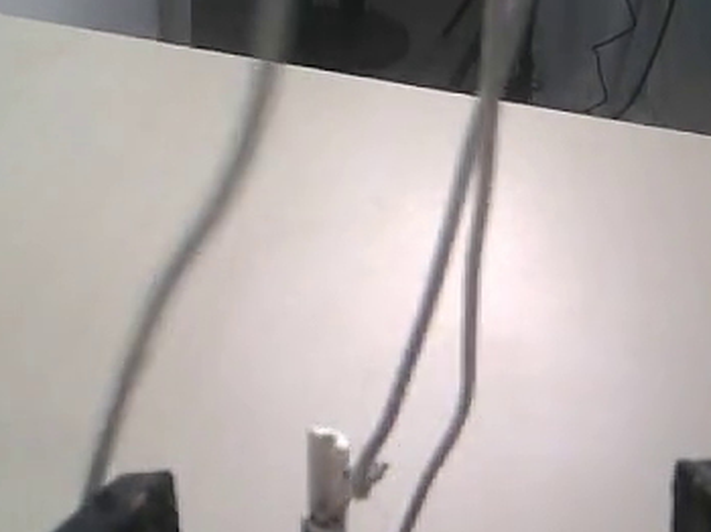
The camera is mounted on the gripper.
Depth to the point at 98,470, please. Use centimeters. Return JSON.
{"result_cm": 45.5}
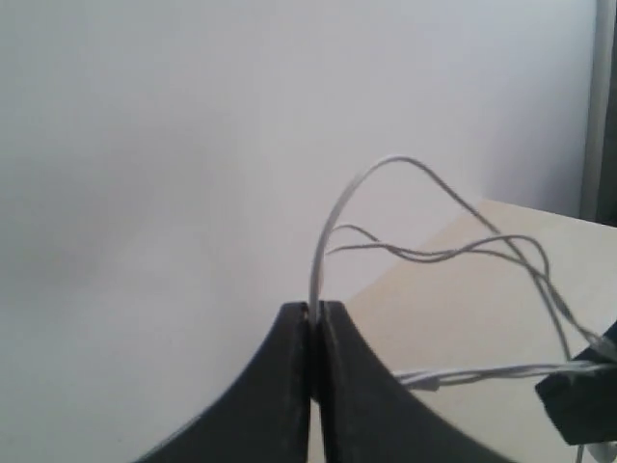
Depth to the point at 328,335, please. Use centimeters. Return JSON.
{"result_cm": 9.6}
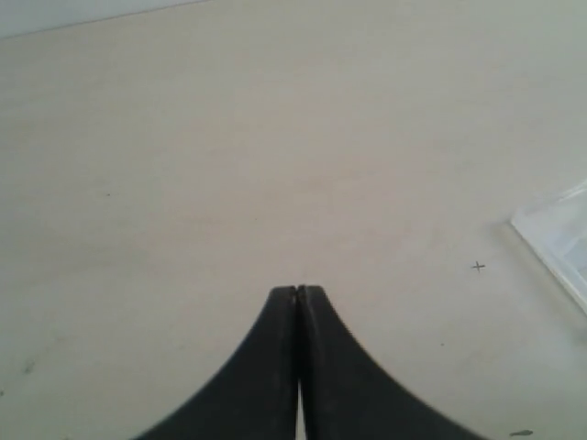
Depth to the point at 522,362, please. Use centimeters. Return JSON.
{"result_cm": 30.0}
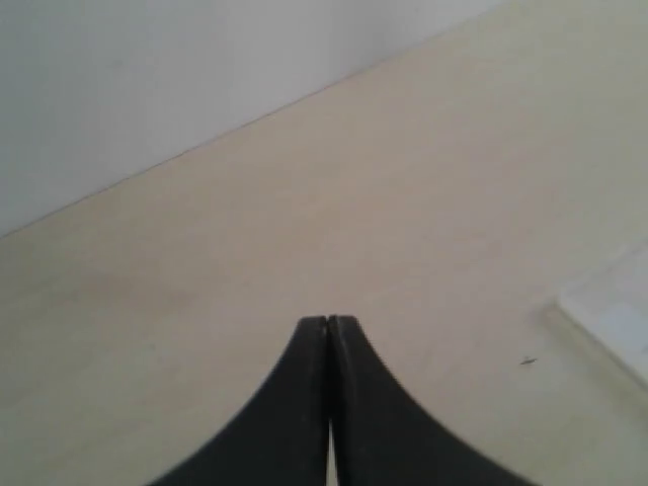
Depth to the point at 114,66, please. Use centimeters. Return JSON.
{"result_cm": 48.8}
